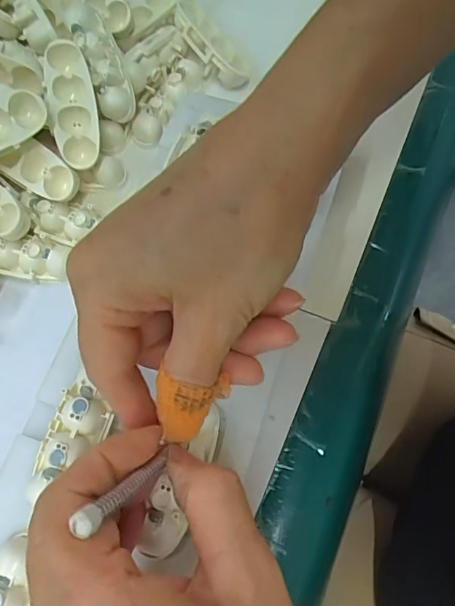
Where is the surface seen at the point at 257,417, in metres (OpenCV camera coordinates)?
(0.015, 0.055, 0.226)

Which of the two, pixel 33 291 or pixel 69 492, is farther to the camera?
pixel 33 291

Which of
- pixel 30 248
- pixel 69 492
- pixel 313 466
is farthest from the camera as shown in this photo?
pixel 30 248

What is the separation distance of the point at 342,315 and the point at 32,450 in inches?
6.28

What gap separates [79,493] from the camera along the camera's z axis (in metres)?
0.14

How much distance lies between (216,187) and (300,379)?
5.15 inches

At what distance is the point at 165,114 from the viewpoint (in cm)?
27.5

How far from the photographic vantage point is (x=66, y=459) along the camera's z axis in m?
0.19

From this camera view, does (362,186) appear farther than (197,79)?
No

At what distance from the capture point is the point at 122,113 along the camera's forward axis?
0.852 feet

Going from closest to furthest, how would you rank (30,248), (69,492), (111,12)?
(69,492), (30,248), (111,12)

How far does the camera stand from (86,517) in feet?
0.41

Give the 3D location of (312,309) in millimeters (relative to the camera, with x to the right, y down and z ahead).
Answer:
(44, 4, 243)

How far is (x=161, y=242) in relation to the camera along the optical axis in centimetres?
13.5

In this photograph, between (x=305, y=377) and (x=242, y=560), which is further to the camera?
(x=305, y=377)

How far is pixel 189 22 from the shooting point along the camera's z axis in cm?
28.2

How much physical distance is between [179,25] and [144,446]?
0.840ft

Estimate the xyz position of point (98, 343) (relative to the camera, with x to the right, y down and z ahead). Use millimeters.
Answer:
(-43, 14, 158)

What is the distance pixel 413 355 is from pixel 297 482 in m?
0.21

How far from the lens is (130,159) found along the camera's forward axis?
28.1 cm

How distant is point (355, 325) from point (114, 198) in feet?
0.50

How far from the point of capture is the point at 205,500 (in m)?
0.15

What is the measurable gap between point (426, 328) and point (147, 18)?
308mm
